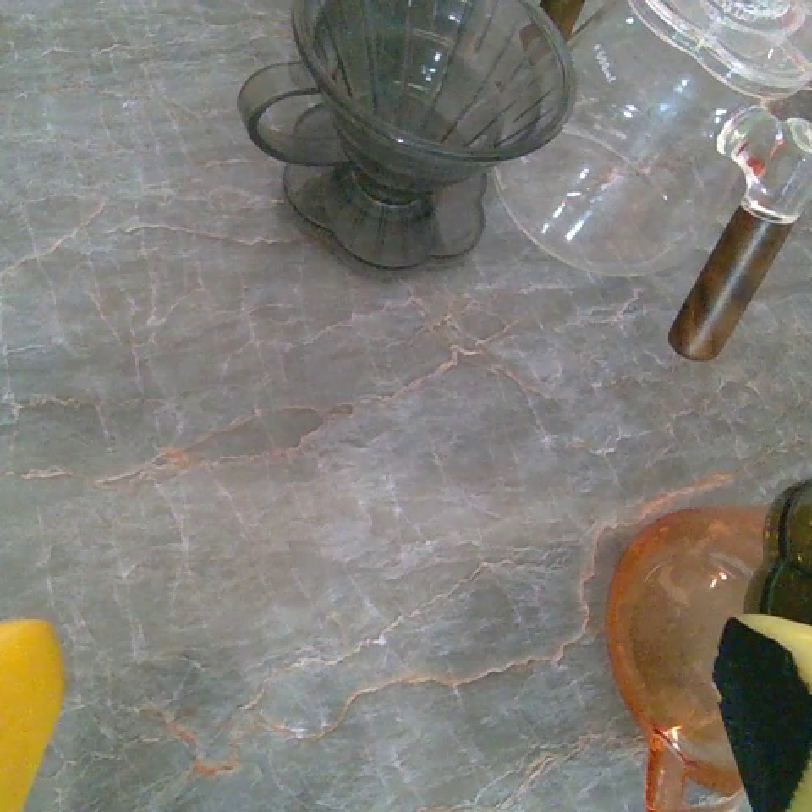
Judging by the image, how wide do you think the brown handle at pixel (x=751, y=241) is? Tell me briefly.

The brown handle at pixel (x=751, y=241) is approximately 2.2 cm in width.

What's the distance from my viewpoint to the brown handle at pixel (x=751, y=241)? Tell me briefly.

The brown handle at pixel (x=751, y=241) lies at roughly 24.2 cm from the camera.

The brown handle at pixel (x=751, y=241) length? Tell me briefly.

Tip to tip, the brown handle at pixel (x=751, y=241) measures about 5.9 cm.

